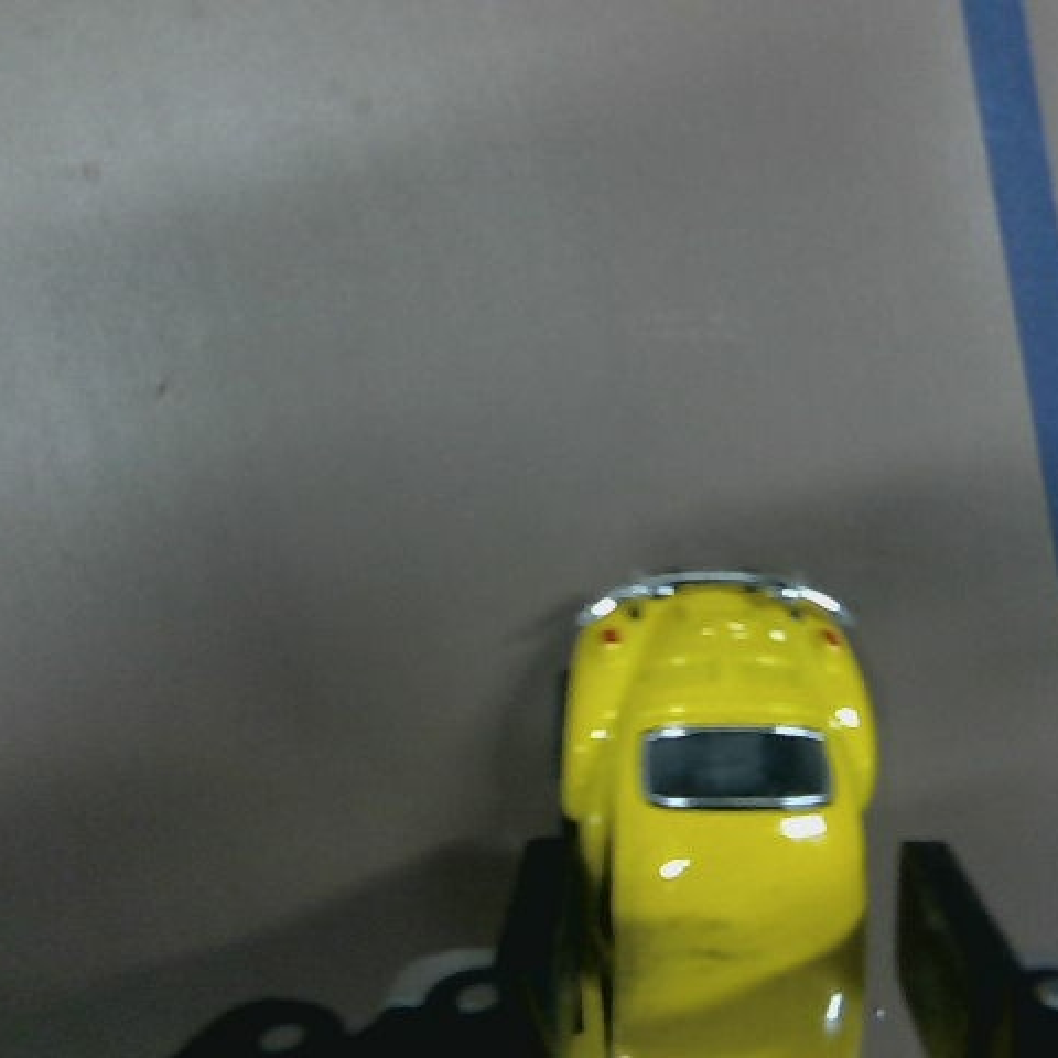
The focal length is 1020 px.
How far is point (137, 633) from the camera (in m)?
0.175
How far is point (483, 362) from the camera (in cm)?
17.3
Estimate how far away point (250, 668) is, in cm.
17.9
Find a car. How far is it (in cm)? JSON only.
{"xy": [721, 721], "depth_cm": 14.4}
